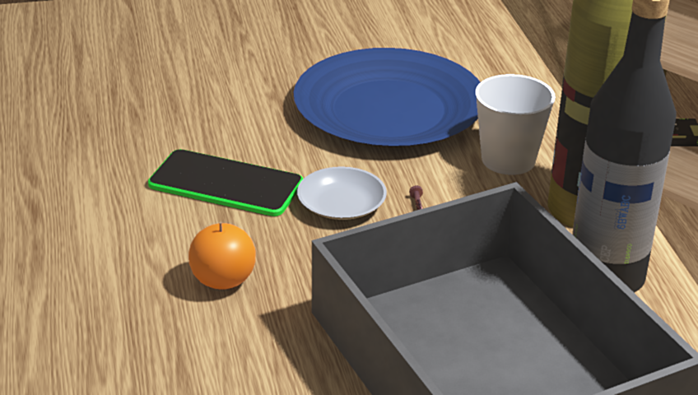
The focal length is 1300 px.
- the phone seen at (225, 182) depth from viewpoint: 5 ft
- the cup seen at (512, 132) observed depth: 5 ft
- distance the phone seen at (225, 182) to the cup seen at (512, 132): 1 ft
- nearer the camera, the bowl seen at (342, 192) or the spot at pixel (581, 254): the spot at pixel (581, 254)
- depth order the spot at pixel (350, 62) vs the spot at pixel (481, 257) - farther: the spot at pixel (350, 62)
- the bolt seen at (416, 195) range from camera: 4 ft
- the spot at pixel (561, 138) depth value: 4 ft
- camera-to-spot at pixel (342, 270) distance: 4 ft
